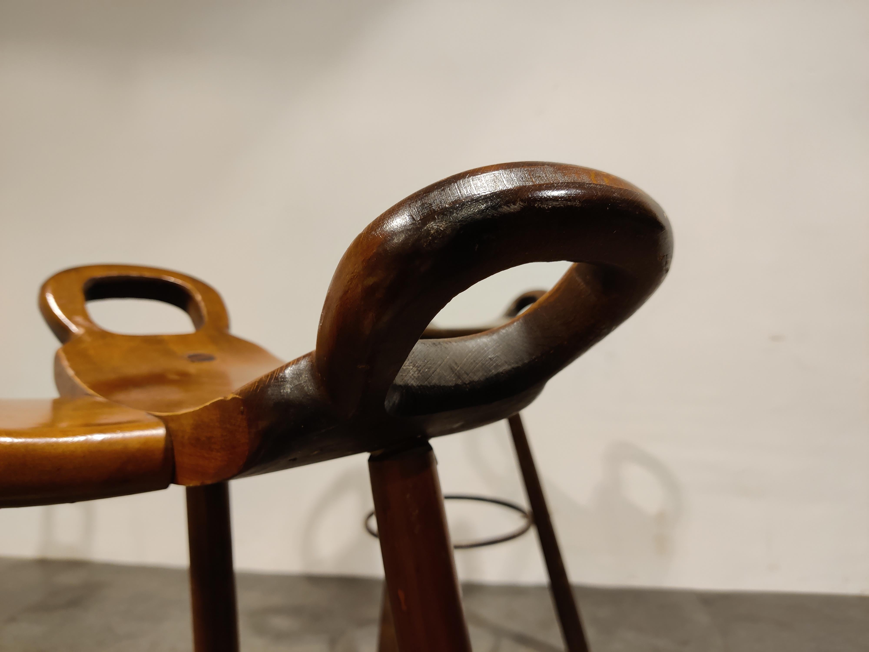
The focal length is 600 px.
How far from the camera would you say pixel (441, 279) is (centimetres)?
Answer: 24.3
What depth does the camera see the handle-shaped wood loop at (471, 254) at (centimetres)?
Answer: 24.1
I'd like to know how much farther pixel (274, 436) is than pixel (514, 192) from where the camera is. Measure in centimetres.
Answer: 4.2
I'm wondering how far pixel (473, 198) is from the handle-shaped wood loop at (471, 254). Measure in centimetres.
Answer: 2.2
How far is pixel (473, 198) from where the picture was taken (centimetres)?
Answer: 23.7
